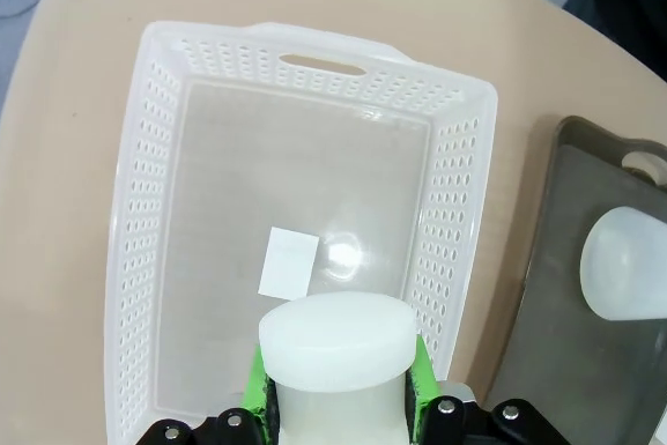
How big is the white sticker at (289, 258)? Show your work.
Real size: about 4.8 cm
Edge pixels: (281, 298), (295, 233)
Size in the image = sqrt((295 - 281)^2 + (298 - 233)^2) = 66 px
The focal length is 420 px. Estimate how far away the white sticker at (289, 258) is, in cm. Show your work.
Depth = focal length * real size / size in the image = 420 * 4.8 / 66 = 30.5 cm
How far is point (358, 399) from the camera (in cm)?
11.5
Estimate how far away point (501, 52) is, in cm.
29.9
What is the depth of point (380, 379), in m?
0.115
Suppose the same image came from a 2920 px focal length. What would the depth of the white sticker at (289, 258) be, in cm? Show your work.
Depth = focal length * real size / size in the image = 2920 * 4.8 / 66 = 212.4 cm
